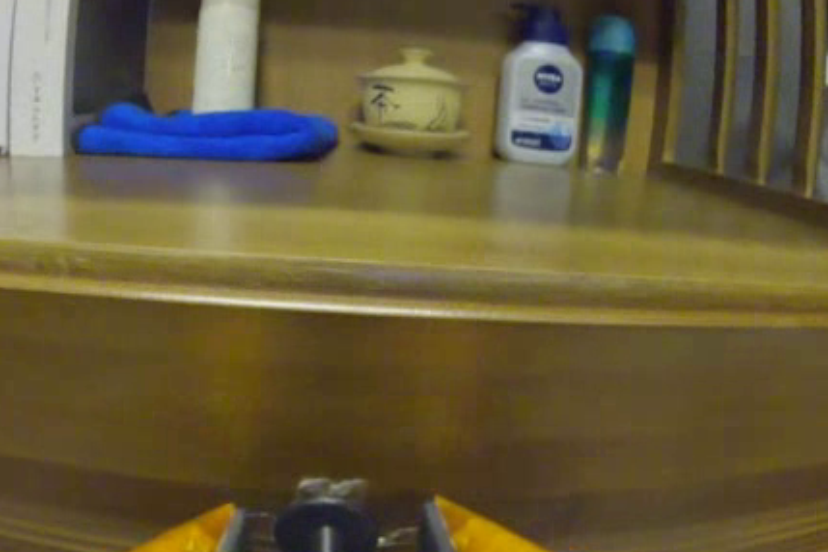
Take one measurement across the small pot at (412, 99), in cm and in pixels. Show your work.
Physical size ≈ 6.8 cm
Edge pixels: (361, 89), (464, 89)
Size in the image = 464 - 361 = 103 px
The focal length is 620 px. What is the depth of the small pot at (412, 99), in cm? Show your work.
Depth = focal length · physical size / size in the image = 620 · 6.8 / 103 = 40.9 cm
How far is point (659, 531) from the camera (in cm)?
14.9
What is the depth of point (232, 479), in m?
0.14
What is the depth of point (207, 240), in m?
0.15
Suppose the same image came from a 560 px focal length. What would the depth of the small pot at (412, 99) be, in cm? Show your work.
Depth = focal length · physical size / size in the image = 560 · 6.8 / 103 = 37.0 cm
